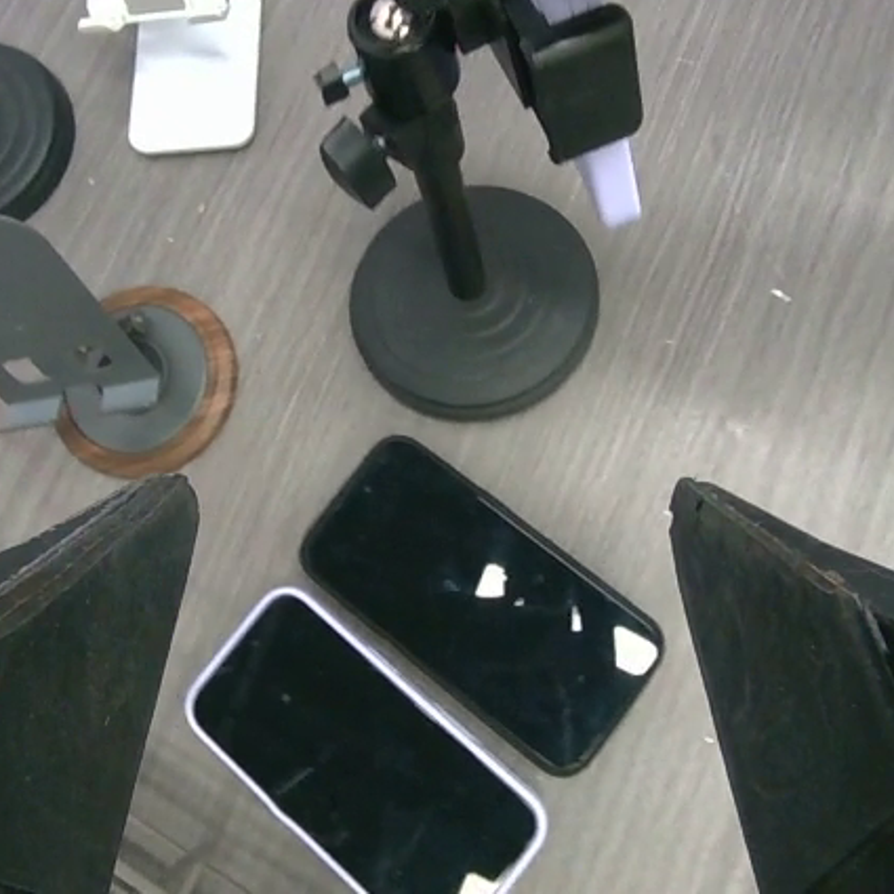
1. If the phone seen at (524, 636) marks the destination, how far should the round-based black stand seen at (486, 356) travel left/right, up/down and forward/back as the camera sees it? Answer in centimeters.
right: 1.4 centimetres, down: 11.5 centimetres and back: 2.5 centimetres
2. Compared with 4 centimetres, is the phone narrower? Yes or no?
no
